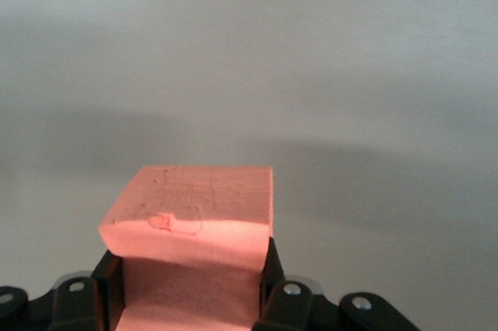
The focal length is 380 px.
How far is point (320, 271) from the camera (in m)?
0.358
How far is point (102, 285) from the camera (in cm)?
12.1
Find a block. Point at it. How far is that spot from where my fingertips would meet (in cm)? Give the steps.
Where the fingertips would meet: at (194, 268), depth ≈ 16.4 cm
Block: at (190, 228), depth ≈ 13.3 cm
Forward = object depth − fingertip depth = 13.3 − 16.4 = -3.1 cm
Right of the fingertips ≈ 0.1 cm
Down from the fingertips ≈ -2.6 cm
Straight-line distance = √(forward² + right² + down²) = √((-3.1)² + 0.1² + (-2.6)²) = 4.0 cm
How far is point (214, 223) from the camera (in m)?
0.132
